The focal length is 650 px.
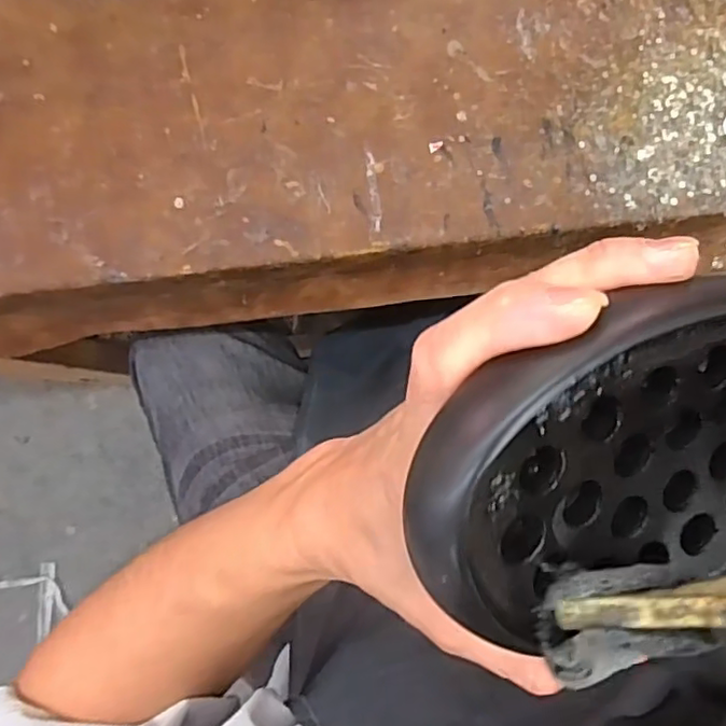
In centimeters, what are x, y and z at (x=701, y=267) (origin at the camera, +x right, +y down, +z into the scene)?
(26.6, -7.5, 46.0)

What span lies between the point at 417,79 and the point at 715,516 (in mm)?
337

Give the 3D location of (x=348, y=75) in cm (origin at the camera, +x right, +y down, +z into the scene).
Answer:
(-0.4, -18.3, 41.8)

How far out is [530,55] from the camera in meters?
0.404

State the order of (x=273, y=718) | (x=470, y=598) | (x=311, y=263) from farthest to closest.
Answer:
(x=311, y=263) → (x=273, y=718) → (x=470, y=598)

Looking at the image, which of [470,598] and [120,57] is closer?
[470,598]

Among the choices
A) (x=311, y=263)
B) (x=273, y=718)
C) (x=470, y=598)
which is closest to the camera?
(x=470, y=598)

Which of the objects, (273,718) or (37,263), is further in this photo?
(37,263)

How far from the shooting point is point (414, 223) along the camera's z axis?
0.409 metres

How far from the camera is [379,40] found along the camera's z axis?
16.38 inches

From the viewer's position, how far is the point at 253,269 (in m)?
0.430

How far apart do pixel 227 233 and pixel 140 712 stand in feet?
0.831

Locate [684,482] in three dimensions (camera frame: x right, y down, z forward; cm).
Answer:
(9.1, 3.4, 16.9)

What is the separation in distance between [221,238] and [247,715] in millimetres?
260

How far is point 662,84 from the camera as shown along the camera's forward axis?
15.46 inches

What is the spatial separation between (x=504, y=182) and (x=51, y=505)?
1.009 metres

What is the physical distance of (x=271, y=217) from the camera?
0.420 metres

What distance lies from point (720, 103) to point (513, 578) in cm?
38.4

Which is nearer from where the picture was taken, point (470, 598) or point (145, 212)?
point (470, 598)

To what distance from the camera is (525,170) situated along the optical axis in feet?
1.320

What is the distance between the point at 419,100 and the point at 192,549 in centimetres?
29.1

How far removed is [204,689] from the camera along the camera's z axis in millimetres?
324

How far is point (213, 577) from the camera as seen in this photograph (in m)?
0.275
